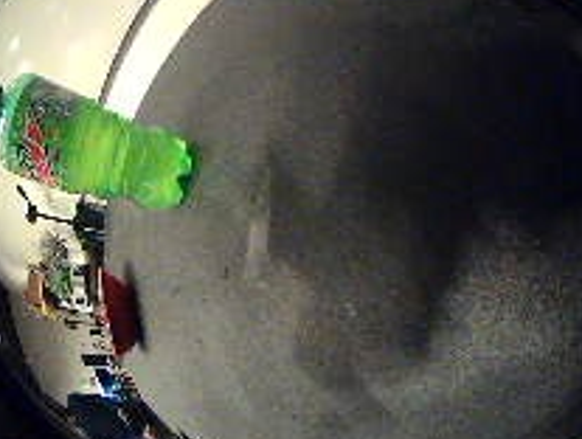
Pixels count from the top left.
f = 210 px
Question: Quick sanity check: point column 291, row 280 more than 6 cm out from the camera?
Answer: Yep.

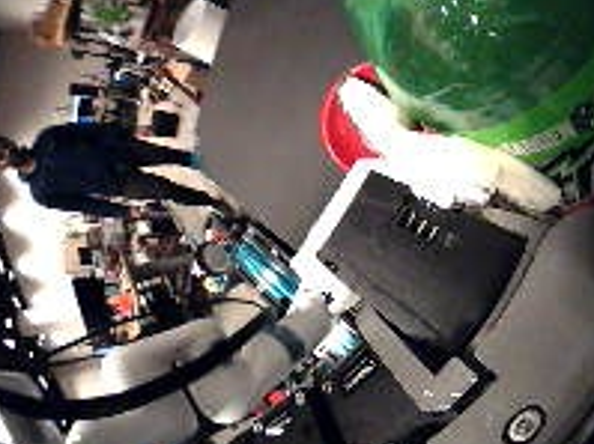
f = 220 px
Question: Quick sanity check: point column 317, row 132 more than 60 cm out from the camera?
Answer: Nope.

